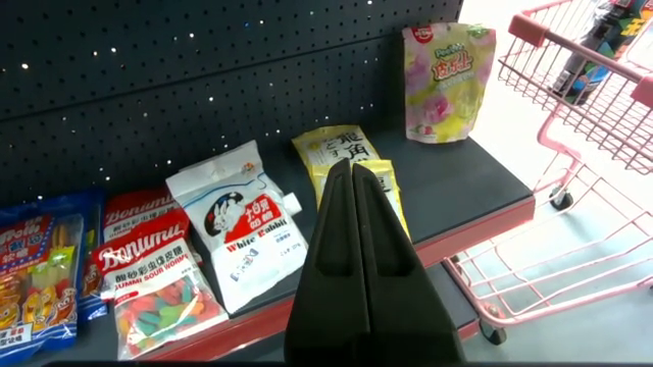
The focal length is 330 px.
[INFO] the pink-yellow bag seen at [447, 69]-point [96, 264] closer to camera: point [96, 264]
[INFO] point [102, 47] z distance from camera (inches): 16.6
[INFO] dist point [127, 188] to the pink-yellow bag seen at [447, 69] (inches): 22.8
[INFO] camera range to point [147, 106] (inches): 19.3
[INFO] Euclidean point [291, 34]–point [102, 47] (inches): 9.9
